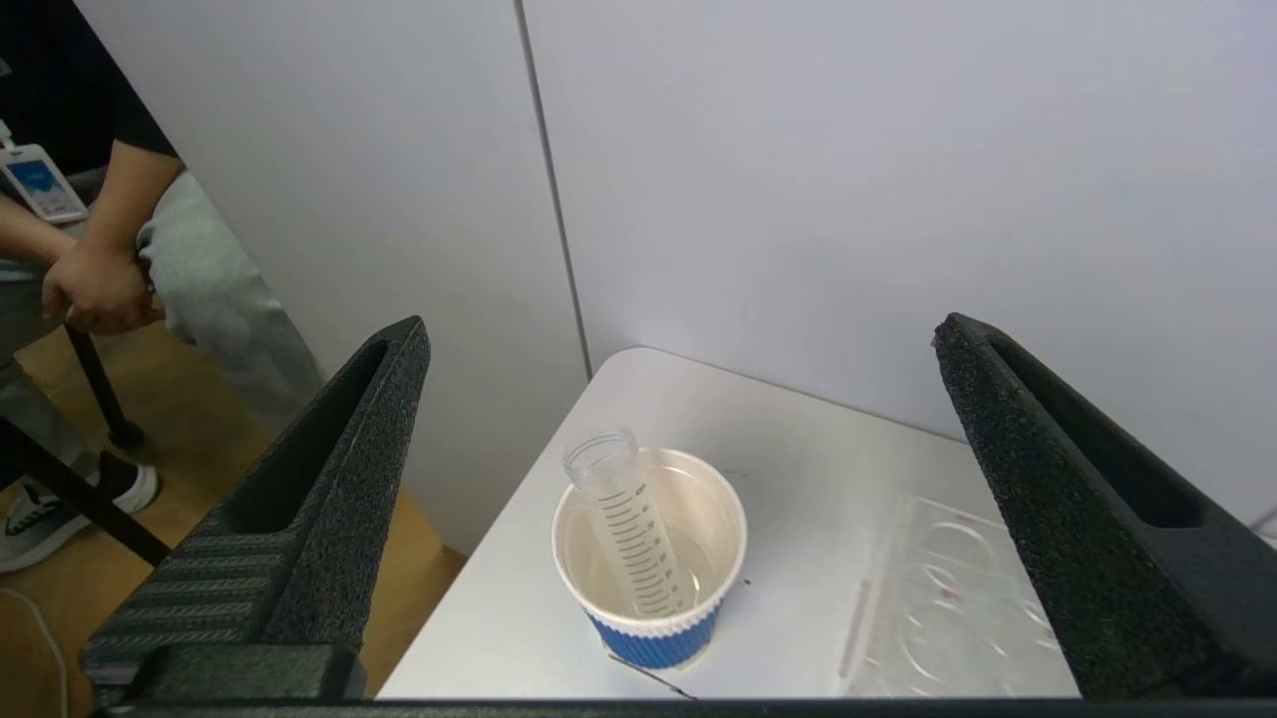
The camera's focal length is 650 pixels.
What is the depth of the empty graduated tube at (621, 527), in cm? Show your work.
Actual size ~ 2.9 cm
Edges: (596, 536), (657, 515)
Size in pixels = sqrt((657 - 596)**2 + (536 - 515)**2) = 65 px
Distance = focal length * actual size / size in pixels = 650 * 2.9 / 65 = 29.0 cm
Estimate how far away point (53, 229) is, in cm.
93.5
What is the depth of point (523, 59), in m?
0.329
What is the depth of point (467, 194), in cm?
43.3
